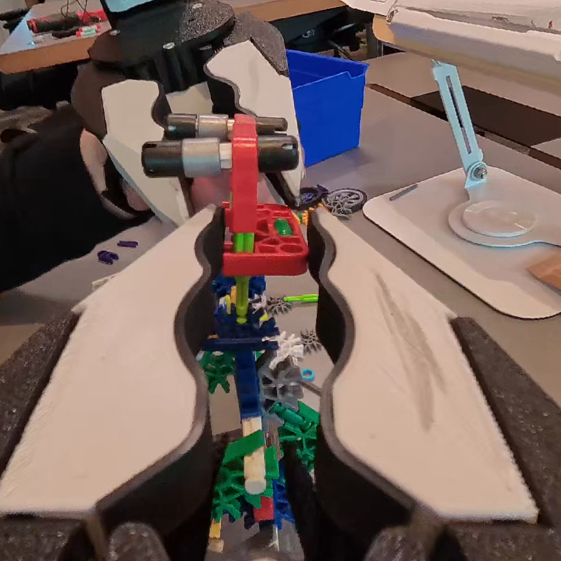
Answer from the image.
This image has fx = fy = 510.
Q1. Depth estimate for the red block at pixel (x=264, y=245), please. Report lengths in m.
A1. 0.135 metres

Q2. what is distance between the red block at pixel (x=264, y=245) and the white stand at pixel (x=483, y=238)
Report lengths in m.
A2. 0.357 metres

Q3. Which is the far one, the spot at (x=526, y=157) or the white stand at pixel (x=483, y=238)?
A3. The spot at (x=526, y=157)

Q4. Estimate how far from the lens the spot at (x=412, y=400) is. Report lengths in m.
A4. 0.079 metres

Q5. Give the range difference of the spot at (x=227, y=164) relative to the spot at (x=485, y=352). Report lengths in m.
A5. 0.036 metres

